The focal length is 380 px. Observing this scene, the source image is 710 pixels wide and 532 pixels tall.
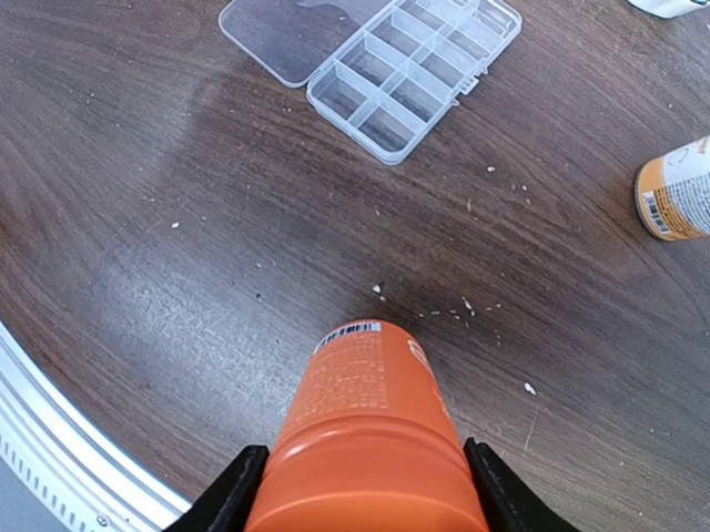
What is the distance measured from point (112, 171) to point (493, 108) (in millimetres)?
240

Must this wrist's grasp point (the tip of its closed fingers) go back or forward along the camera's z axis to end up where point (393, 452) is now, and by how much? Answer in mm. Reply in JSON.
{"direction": "back", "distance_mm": 25}

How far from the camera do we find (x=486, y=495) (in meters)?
0.065

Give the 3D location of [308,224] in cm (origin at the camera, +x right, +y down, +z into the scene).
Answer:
(-2.7, -2.1, 19.8)

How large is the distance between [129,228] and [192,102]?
0.087 m

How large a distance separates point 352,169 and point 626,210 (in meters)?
0.169

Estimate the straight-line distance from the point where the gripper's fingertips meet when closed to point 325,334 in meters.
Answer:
0.107

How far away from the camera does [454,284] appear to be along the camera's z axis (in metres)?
0.194

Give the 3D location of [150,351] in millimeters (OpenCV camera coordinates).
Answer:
(-127, 54, 199)

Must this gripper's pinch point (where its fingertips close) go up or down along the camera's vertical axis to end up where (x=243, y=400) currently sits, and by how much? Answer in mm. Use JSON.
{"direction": "down", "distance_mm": 23}

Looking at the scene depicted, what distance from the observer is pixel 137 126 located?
0.204 metres

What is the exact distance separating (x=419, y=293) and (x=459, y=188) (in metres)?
0.060

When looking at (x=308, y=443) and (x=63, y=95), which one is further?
(x=63, y=95)

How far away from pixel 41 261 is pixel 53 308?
37 millimetres

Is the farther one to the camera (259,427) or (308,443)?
(259,427)

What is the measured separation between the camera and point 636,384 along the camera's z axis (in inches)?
7.35

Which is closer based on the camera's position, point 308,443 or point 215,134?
point 308,443

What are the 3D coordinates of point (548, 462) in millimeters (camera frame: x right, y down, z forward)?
(115, 122, 188)

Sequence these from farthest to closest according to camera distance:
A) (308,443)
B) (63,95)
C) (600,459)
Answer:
(63,95)
(600,459)
(308,443)

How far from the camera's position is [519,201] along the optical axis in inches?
7.61

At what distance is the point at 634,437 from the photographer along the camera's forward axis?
0.608 ft

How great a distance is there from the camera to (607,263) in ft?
0.623

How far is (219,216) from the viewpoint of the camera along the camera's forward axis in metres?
0.200

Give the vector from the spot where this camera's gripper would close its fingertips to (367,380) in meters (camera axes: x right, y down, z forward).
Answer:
(0.000, -0.021, 0.011)

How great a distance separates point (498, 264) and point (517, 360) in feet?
0.179

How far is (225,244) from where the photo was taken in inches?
7.84

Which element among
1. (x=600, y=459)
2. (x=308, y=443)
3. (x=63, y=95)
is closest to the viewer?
(x=308, y=443)
